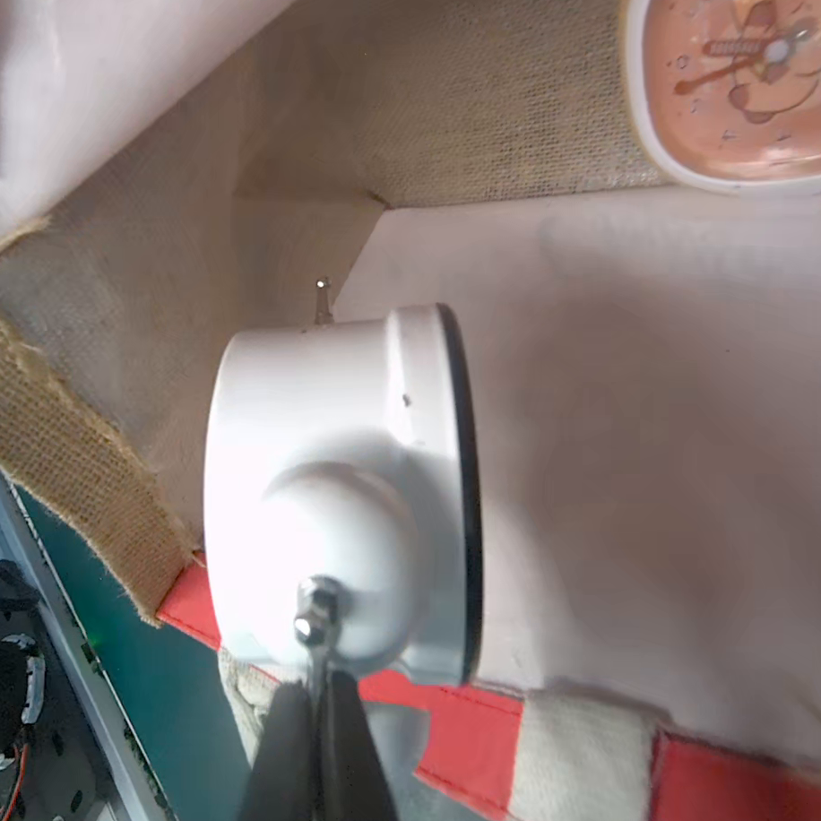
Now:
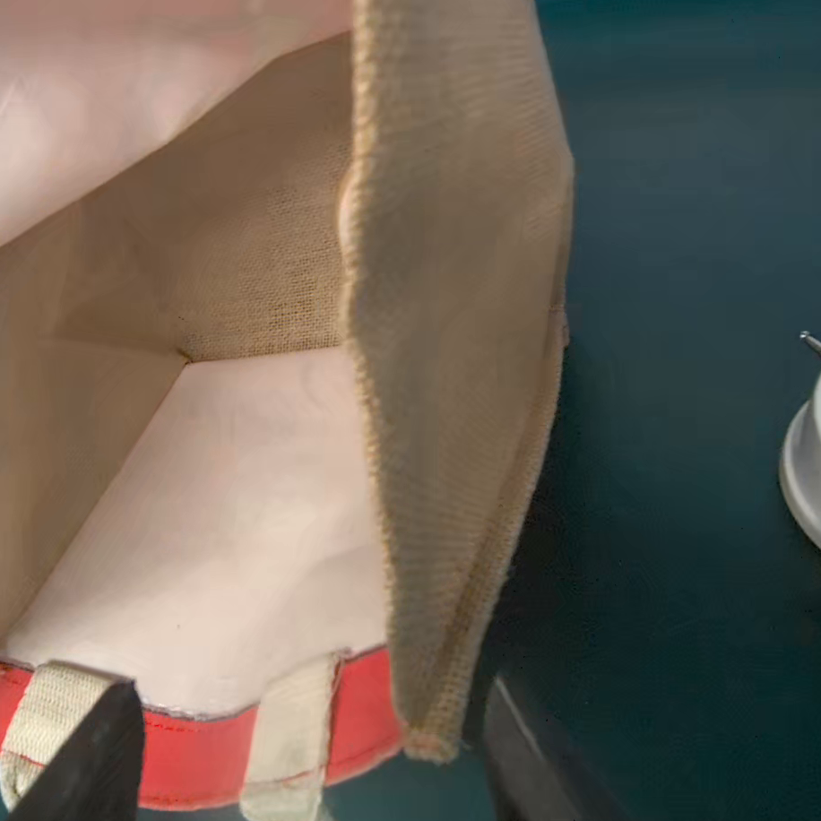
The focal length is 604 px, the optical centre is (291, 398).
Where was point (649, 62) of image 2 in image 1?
out of view
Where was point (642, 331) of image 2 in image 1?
out of view
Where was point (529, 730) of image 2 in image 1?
on the gripper
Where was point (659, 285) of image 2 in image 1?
out of view
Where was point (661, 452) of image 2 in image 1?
out of view
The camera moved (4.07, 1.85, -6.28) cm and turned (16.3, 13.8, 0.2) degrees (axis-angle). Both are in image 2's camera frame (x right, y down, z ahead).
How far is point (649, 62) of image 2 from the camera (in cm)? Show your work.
Match in image 1: out of view, so can't triangulate
Estimated depth ≈ 43.4 cm
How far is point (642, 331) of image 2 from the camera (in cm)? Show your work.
Match in image 1: out of view, so can't triangulate
Estimated depth ≈ 31.4 cm
